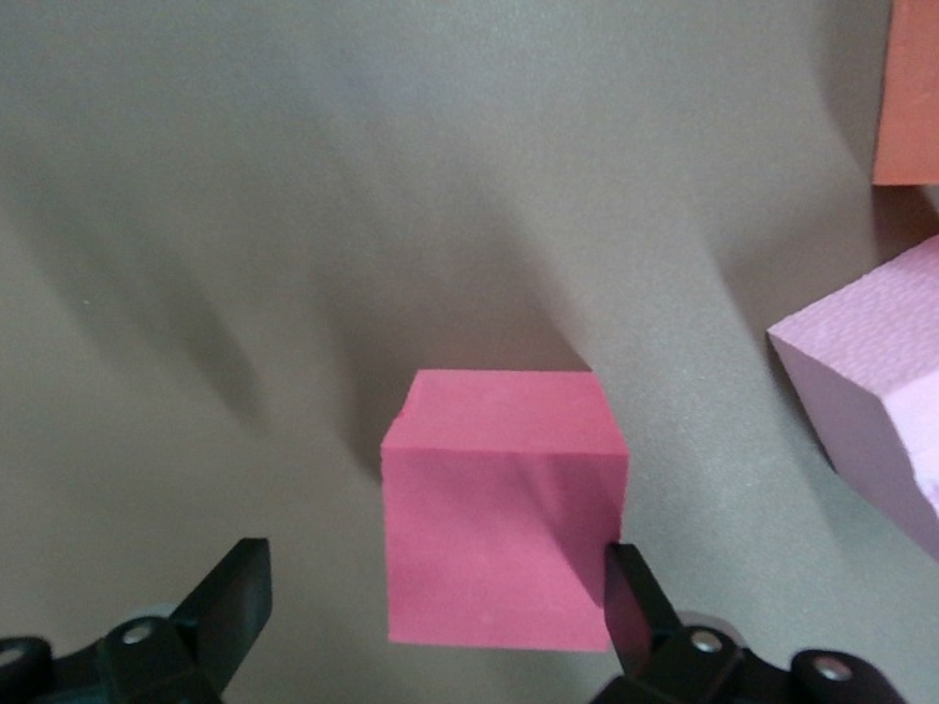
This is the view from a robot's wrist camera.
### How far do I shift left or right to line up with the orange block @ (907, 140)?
Right by 128 millimetres.

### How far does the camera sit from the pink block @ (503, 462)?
Approx. 137 millimetres.

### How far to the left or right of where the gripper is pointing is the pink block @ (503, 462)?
Right by 18 millimetres.

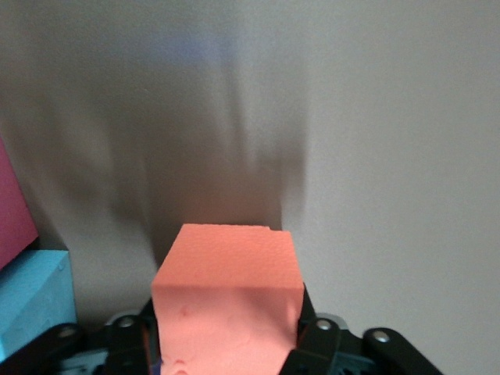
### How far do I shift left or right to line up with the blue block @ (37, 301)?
Left by 87 millimetres.

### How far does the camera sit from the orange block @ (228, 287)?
Approx. 113 millimetres.

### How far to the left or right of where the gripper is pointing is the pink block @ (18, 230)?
Left by 103 millimetres.

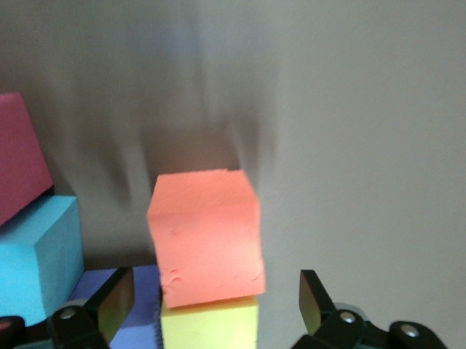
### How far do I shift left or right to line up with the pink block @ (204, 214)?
Left by 5 millimetres.

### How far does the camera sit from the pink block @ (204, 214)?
Approx. 144 millimetres.

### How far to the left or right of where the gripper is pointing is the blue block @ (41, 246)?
Left by 92 millimetres.

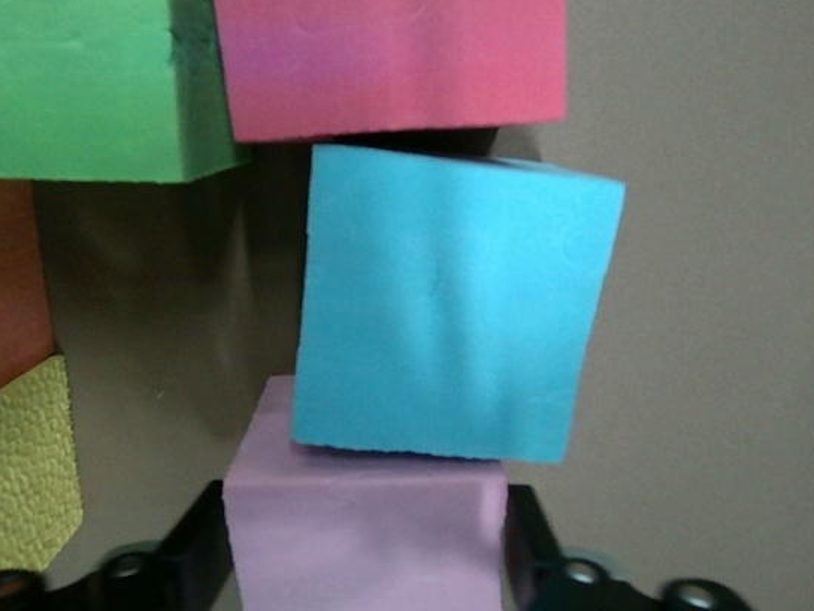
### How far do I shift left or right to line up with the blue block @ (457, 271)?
Right by 20 millimetres.

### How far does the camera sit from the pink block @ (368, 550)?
Approx. 134 millimetres.

